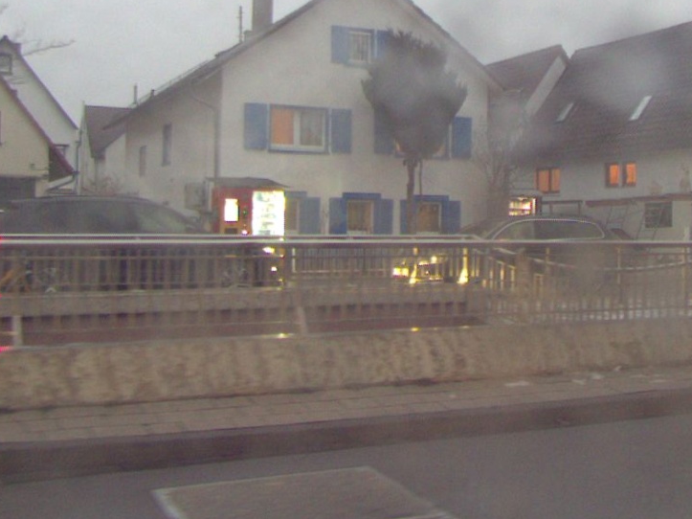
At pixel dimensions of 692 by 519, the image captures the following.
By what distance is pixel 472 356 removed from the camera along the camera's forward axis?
291 inches

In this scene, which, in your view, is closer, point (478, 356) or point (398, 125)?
point (478, 356)

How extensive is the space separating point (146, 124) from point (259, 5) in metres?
5.57

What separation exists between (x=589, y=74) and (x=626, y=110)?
4.76 m

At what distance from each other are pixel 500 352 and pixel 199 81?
19630 mm

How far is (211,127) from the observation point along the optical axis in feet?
81.2

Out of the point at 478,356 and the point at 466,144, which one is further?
the point at 466,144

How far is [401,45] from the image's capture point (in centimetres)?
2400

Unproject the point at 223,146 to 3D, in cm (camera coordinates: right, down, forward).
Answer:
(-314, -280, 2412)

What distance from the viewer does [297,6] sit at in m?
24.6

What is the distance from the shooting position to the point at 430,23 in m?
25.9

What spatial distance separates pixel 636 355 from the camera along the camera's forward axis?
808 cm

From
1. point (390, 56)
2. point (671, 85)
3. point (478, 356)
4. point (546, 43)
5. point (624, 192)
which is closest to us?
point (478, 356)

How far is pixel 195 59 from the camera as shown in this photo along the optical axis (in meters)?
23.9

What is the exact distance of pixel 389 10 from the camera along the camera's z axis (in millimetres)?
25806

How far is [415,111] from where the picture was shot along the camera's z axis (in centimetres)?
2350

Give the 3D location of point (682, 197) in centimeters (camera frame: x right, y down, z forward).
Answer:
(1055, -186, 2927)

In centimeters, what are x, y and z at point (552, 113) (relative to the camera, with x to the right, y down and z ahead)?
(922, -625, 4155)

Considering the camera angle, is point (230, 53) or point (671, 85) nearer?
point (230, 53)

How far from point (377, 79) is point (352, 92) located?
1.83 meters

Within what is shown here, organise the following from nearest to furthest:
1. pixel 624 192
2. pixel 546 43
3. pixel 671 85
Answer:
pixel 624 192, pixel 671 85, pixel 546 43

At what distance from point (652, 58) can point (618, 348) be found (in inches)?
1296

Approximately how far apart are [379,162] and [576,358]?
18309mm
